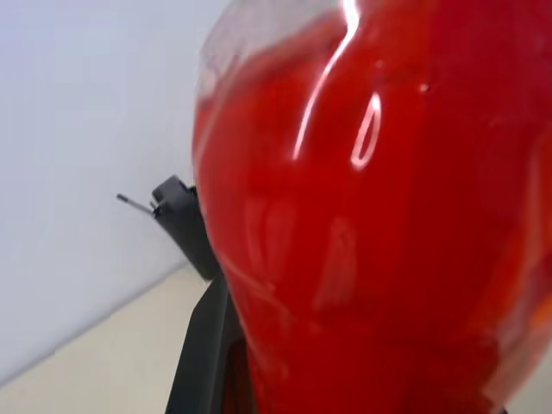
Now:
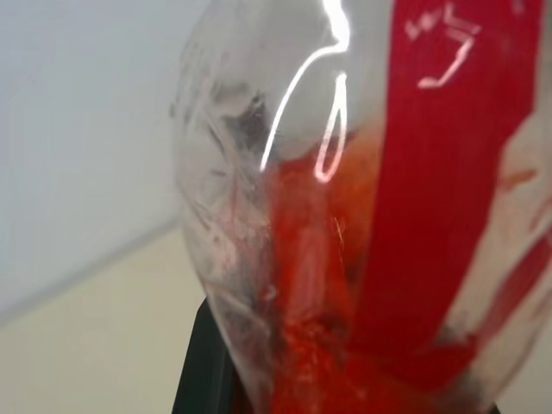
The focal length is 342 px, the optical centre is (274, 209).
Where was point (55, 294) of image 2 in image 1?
out of view
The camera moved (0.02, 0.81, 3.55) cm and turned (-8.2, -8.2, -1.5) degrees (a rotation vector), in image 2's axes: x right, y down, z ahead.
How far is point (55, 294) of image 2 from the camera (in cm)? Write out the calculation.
Same point in image 1: out of view, so can't triangulate
Estimated depth: about 48.3 cm
